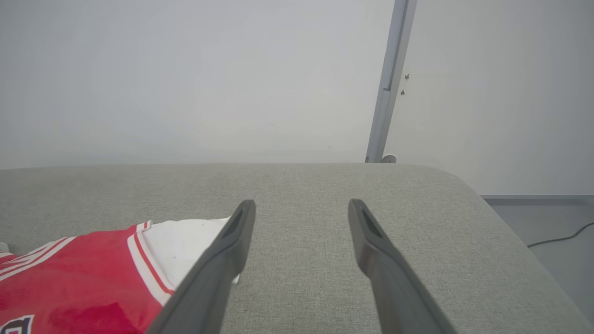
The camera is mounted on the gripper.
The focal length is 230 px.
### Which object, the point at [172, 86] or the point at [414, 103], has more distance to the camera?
point at [414, 103]

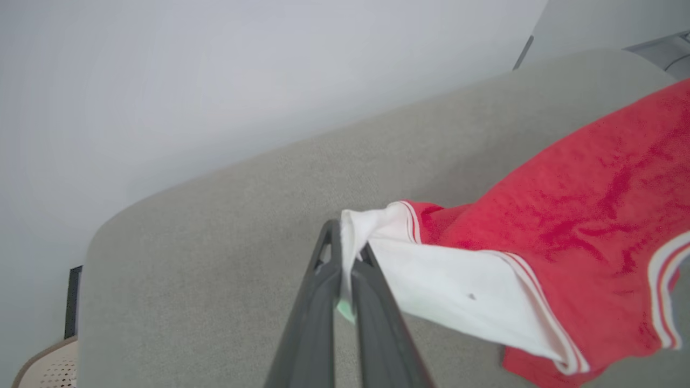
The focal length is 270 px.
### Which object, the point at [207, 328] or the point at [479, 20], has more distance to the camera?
point at [479, 20]

